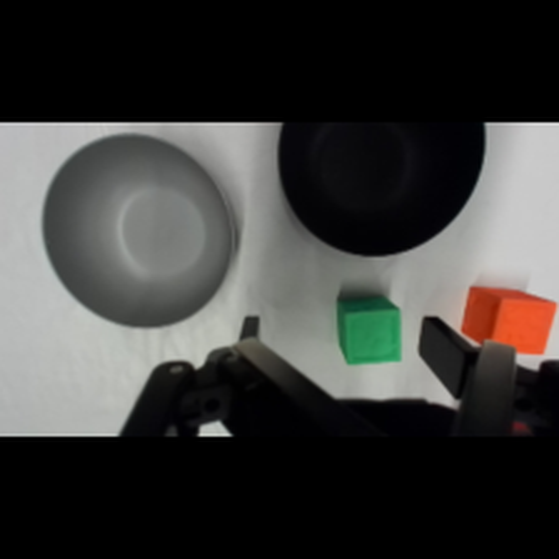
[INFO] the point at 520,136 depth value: 31 centimeters
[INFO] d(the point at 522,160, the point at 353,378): 30 centimeters
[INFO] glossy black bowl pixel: 380,185
